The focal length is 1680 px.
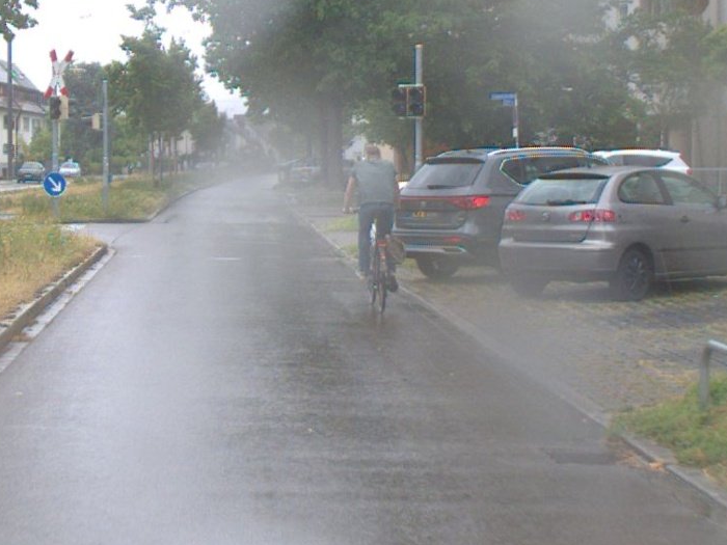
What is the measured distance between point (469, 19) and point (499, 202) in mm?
38018

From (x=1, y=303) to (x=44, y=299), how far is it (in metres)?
1.54

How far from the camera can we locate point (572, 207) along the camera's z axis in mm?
18750

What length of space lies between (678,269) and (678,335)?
463 cm

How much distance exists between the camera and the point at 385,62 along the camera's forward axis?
187ft

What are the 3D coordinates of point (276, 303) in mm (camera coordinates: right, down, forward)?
(-931, 318, 18054)

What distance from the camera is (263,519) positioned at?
7.39 metres

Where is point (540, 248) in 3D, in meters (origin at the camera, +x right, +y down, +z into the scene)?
(1.96, -0.26, 18.94)

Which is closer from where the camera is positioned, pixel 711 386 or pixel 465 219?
pixel 711 386

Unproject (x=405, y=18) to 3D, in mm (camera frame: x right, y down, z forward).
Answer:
(1404, -8108, 56059)

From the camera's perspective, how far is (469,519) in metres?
7.58

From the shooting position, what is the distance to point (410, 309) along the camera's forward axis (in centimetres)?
1784

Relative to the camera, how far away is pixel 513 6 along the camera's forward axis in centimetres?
5670

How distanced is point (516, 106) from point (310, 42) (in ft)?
44.1

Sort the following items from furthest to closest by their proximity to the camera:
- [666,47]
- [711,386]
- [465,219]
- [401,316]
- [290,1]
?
[666,47]
[290,1]
[465,219]
[401,316]
[711,386]

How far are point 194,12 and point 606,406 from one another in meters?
48.8

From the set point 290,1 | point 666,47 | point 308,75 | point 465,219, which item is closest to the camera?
point 465,219

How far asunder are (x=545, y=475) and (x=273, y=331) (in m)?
7.22

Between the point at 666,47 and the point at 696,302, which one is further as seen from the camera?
the point at 666,47

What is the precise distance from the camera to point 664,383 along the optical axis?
39.7ft

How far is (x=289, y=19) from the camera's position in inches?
2348

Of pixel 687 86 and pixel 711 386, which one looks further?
pixel 687 86

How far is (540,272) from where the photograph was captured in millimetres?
18872
